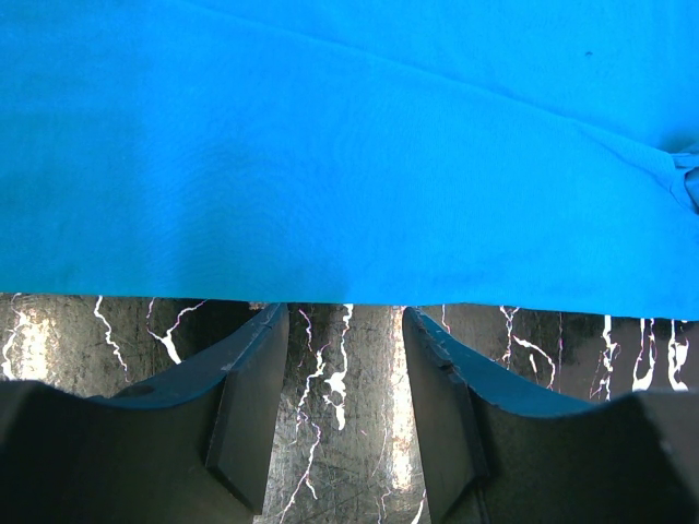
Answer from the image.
the point at (505, 252) z distance from camera: 233 millimetres
distance from camera to the point at (641, 266): 278 millimetres
nearest to cam (the point at (261, 239)|the point at (584, 81)): the point at (261, 239)
